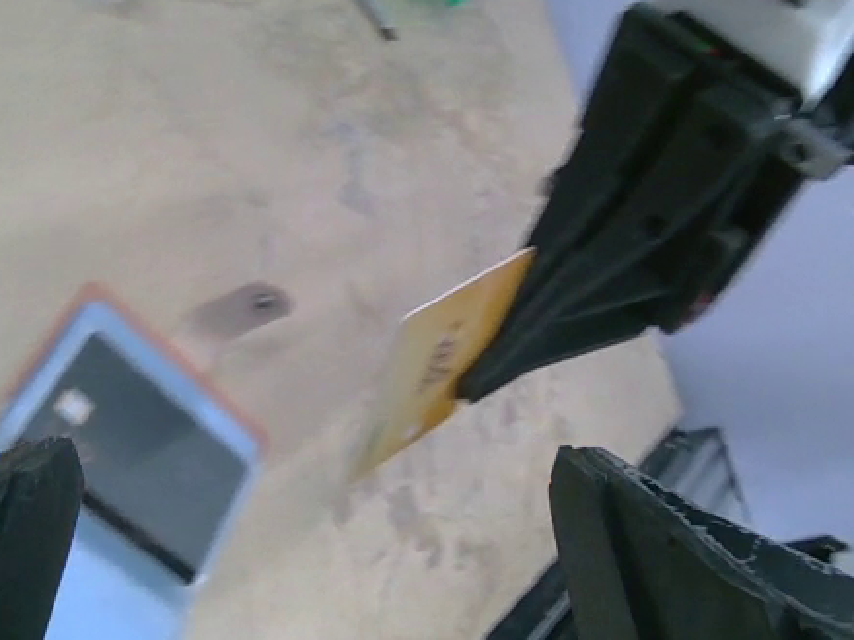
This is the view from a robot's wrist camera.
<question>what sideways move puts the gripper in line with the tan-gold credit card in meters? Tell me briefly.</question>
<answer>Should be 0.034 m right.</answer>
